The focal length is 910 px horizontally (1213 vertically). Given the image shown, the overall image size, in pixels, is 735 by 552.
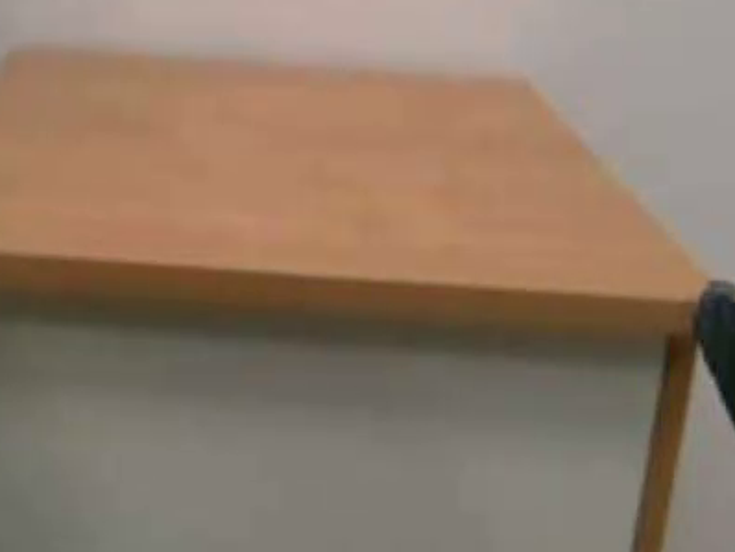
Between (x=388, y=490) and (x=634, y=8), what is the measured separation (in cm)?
40.9

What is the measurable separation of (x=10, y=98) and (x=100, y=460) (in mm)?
226

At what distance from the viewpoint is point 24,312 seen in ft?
1.235

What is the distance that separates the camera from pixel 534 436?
0.420m

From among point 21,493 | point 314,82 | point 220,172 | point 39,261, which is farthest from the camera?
point 314,82

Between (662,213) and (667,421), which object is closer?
(667,421)

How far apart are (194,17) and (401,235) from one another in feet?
1.070

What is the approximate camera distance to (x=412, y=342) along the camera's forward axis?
0.399 metres

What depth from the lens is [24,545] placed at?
1.345 ft

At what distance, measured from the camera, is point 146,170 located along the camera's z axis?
451mm

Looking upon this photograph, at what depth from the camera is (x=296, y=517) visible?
42.0cm

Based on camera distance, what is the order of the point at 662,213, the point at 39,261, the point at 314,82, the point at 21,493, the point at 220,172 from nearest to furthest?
the point at 39,261, the point at 21,493, the point at 220,172, the point at 314,82, the point at 662,213

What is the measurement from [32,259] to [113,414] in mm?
69

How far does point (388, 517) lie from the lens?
0.425 meters

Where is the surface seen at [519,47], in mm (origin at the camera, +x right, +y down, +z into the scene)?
(112, -130, 705)

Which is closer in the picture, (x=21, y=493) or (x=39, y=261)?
(x=39, y=261)

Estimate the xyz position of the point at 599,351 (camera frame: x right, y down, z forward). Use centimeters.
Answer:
(9.9, 2.5, 41.0)

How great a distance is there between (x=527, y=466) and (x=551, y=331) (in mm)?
51

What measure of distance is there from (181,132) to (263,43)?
18.5cm

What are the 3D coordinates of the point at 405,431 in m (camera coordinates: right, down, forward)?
(0.016, 0.052, 0.412)

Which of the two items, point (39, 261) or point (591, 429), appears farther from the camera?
point (591, 429)

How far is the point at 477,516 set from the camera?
0.429 metres

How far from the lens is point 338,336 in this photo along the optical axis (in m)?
0.394
